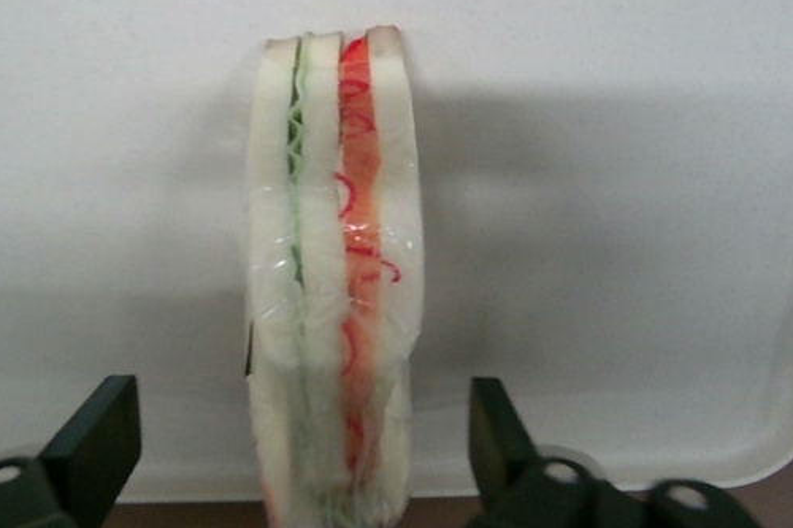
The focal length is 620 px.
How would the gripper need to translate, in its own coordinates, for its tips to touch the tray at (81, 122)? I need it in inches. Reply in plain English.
That's 3.3 in to the left, 2.7 in up and 2.7 in forward.
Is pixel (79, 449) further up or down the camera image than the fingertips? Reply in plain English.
In the camera image, pixel (79, 449) appears further down.
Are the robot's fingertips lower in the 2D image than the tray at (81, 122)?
Yes.
